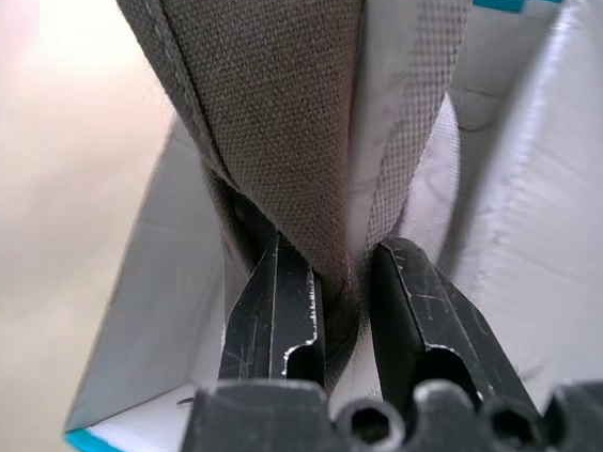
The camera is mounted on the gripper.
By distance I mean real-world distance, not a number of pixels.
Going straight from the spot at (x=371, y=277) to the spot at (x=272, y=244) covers 2.0 centimeters.
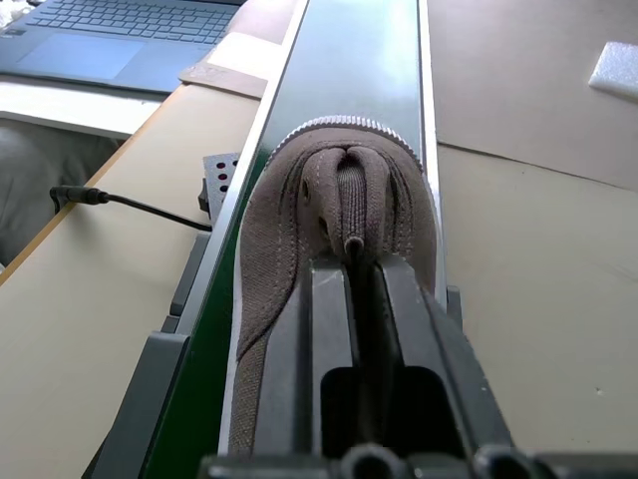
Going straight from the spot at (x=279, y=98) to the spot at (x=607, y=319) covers 22.2 centimeters.
